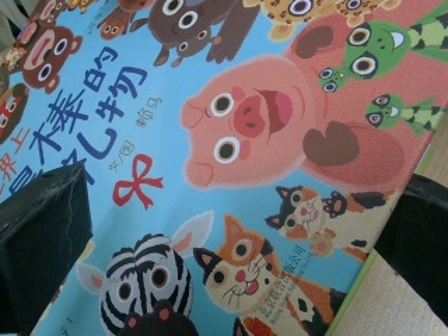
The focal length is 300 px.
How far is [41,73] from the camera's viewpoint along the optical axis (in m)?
0.18

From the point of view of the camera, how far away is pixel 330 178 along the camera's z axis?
3.69 inches

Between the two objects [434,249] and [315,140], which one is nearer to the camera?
[434,249]

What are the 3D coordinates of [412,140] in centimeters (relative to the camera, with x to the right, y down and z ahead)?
(5.2, -0.8, 8.7)

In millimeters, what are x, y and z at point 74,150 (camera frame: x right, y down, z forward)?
(-74, -9, 146)

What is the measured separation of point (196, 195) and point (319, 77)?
0.193 ft

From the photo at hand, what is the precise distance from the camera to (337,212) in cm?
9.1

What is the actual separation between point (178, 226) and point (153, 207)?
0.01 m

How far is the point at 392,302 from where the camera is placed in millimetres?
146

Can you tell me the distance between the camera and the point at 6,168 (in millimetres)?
167

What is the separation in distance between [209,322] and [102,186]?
2.87 inches

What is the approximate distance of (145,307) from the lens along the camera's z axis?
0.351ft

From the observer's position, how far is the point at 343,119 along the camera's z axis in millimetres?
97

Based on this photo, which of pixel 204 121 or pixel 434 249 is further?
pixel 204 121

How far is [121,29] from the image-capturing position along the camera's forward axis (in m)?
0.16

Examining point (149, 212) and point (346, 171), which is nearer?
point (346, 171)

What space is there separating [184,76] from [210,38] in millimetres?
20
